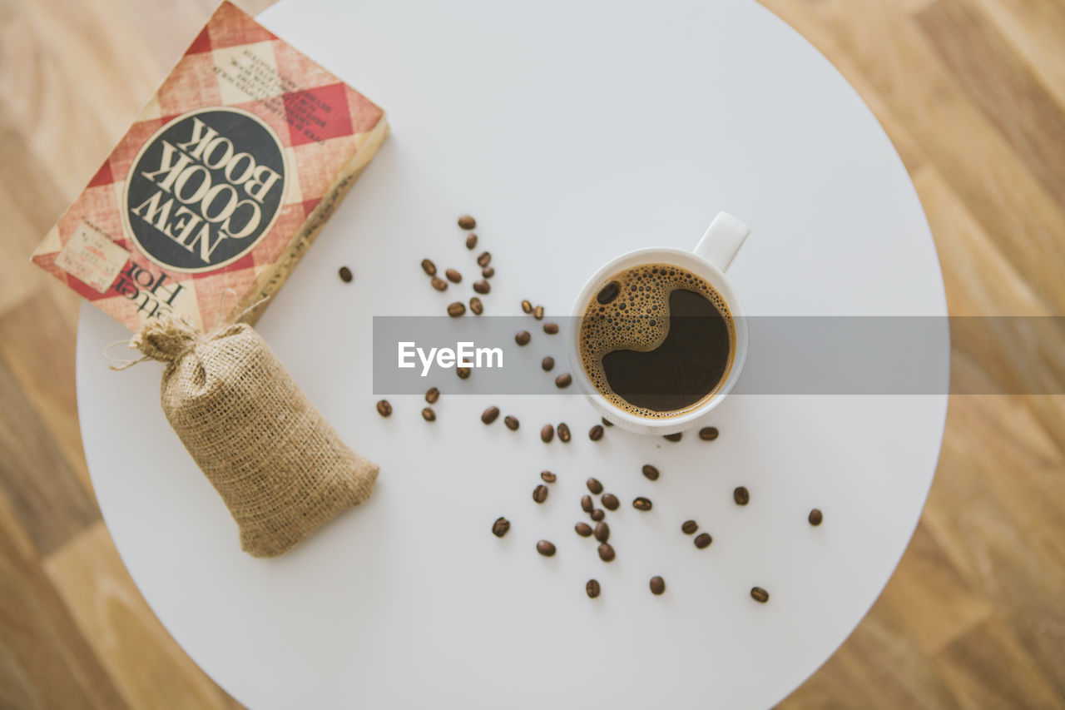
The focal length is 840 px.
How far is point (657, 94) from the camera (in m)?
0.448
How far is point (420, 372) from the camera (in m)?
0.454
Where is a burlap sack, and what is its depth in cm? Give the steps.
Position in the image: (255, 434)
Opposite edges: (163, 321), (325, 521)
Apparent span = √((325 − 163)² + (521 − 321)²) = 257 px
Real span ≈ 12.9 cm
Distance = focal length × real span / apparent span = 840 × 12.9 / 257 = 42.2 cm
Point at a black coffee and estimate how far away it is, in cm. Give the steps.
Position in the image: (657, 340)
Opposite edges: (581, 326), (733, 355)
Apparent span = √((733 − 581)² + (355 − 326)²) = 155 px
Real span ≈ 7.9 cm
Distance = focal length × real span / apparent span = 840 × 7.9 / 155 = 42.8 cm
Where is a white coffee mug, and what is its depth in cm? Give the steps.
Position in the image: (699, 265)
Opposite edges: (618, 425), (726, 215)
Apparent span = √((726 − 618)² + (425 − 215)²) = 236 px
Real span ≈ 11.2 cm
Distance = focal length × real span / apparent span = 840 × 11.2 / 236 = 39.9 cm
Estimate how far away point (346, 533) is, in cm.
44.7
